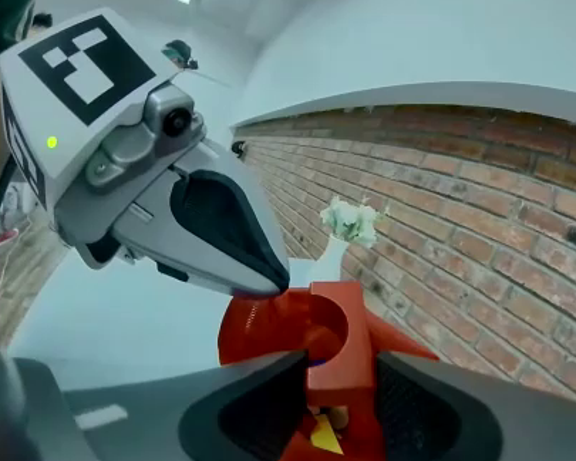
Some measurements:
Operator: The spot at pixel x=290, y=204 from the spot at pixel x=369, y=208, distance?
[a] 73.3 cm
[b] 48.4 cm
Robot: a
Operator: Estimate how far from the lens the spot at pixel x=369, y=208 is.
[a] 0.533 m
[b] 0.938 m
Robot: a
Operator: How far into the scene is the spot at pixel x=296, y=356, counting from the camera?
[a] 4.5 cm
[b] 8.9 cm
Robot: b
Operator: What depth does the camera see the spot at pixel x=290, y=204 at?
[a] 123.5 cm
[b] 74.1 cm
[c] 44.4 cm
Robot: a
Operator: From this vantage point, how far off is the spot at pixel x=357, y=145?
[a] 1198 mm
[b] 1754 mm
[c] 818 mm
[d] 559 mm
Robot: c
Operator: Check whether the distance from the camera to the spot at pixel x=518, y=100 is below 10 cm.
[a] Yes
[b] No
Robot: b
